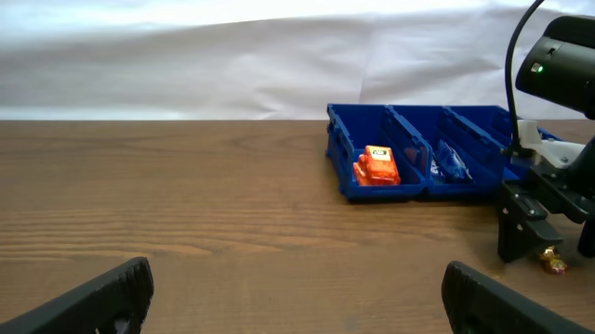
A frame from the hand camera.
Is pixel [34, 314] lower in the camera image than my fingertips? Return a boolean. True
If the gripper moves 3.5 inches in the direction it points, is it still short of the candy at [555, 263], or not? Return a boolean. True
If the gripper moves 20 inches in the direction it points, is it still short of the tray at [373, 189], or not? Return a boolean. False
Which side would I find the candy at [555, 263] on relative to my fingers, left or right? Right
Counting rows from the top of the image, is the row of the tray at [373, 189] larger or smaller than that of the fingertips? Smaller
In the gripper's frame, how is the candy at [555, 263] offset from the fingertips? 267 millimeters right, then 156 millimeters down, then 183 millimeters forward
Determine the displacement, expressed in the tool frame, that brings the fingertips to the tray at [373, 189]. 86 millimeters right, then 120 millimeters down, then 262 millimeters forward
